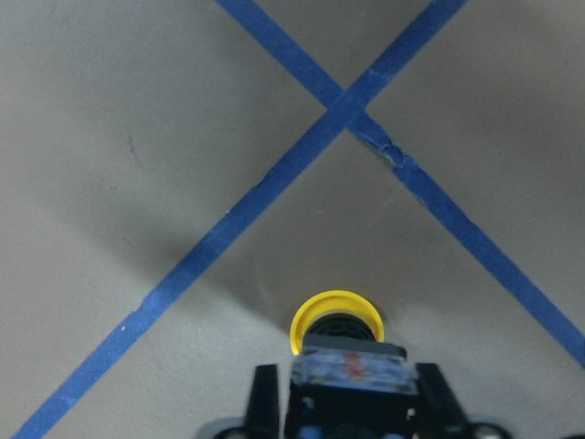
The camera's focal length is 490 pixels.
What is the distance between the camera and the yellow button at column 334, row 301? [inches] 7.8 in
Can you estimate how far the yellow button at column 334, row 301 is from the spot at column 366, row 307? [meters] 0.013 m
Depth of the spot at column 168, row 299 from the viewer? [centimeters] 20.5 cm
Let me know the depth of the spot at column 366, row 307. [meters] 0.200 m
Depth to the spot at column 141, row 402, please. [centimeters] 21.1 cm
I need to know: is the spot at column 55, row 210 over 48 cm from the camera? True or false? False
